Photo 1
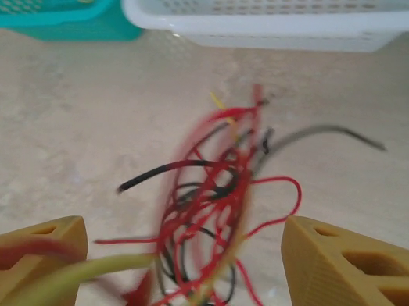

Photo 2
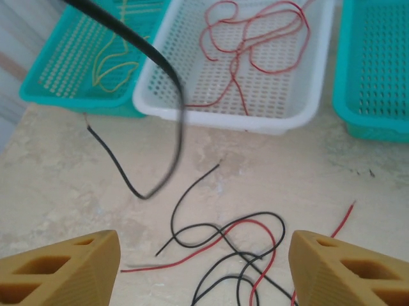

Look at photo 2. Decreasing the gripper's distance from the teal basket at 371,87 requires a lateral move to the right.
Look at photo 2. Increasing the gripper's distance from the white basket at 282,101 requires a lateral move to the left.
